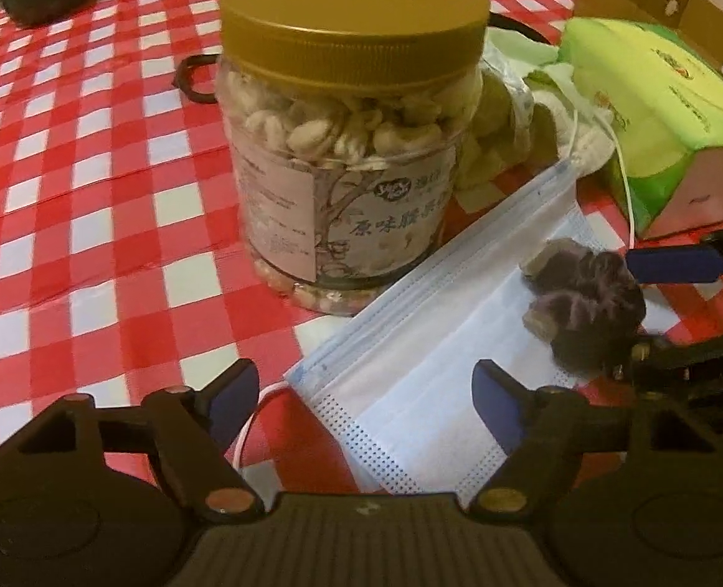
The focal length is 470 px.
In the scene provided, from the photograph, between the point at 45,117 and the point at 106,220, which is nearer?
the point at 106,220

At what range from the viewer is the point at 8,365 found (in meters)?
0.188

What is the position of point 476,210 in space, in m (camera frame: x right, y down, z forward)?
(0.064, -0.045, 0.249)

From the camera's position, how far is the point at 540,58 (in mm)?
247

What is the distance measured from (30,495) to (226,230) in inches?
7.87

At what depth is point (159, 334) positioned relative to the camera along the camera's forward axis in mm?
206

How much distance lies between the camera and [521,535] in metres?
0.052

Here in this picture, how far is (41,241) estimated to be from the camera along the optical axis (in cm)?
22.8

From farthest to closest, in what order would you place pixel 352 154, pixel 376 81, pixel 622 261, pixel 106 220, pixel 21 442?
pixel 106 220
pixel 622 261
pixel 352 154
pixel 376 81
pixel 21 442

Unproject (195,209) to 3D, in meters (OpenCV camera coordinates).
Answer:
(-0.093, -0.046, 0.246)

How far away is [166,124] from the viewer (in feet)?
0.934

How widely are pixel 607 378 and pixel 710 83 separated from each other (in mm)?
188

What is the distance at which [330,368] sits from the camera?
0.190 metres

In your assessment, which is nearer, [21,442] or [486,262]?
[21,442]

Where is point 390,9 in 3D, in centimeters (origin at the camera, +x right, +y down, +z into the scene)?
(0.8, -8.3, 11.8)

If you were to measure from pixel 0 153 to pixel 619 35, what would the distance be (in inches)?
17.51

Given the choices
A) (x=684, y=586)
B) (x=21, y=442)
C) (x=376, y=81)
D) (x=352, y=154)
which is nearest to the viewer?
(x=684, y=586)

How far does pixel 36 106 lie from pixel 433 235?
0.344 meters

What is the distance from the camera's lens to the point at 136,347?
0.661 ft

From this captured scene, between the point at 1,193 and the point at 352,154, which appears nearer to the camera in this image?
the point at 352,154

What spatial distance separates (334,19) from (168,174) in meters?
0.184

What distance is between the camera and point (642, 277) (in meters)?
0.195

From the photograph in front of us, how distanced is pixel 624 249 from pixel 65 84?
0.444m
